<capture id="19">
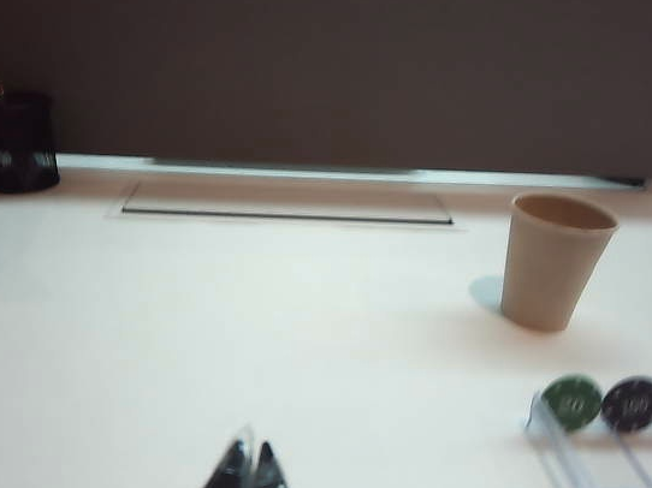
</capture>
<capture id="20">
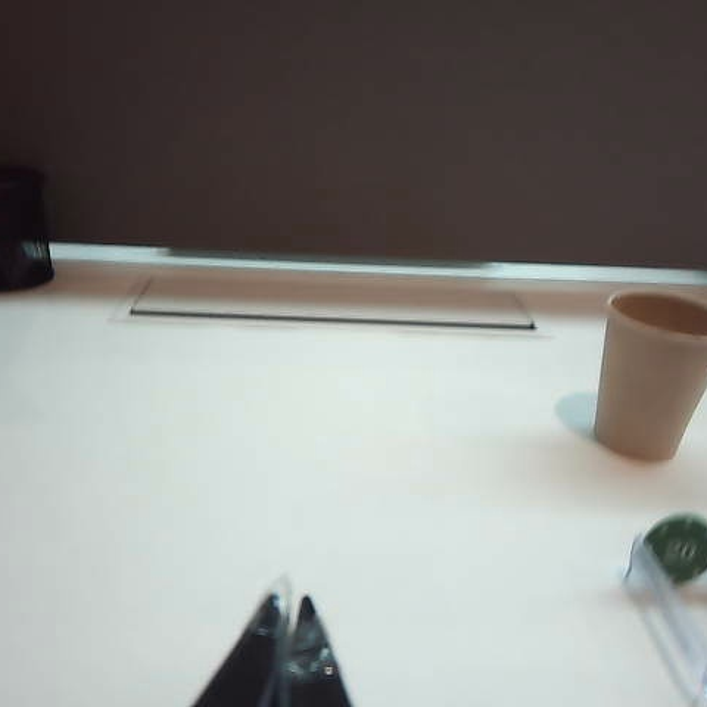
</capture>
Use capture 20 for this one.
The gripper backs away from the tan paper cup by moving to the left.
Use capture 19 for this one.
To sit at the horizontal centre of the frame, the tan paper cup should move left.
